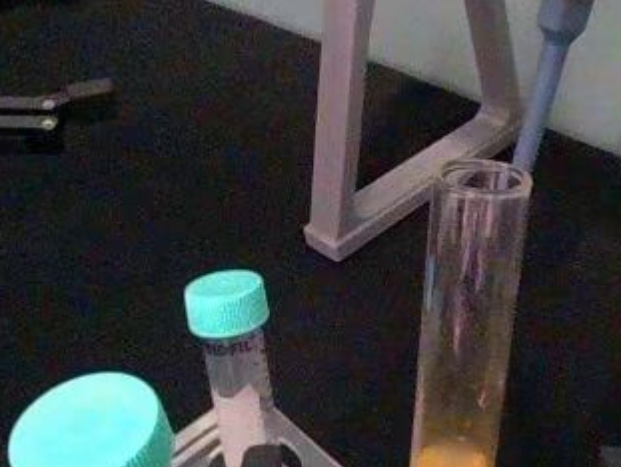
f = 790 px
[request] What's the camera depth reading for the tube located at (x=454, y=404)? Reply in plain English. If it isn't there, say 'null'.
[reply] 15.7 cm or so.
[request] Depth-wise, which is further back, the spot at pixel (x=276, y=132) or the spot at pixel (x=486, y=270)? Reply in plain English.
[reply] The farther one is the spot at pixel (x=276, y=132).
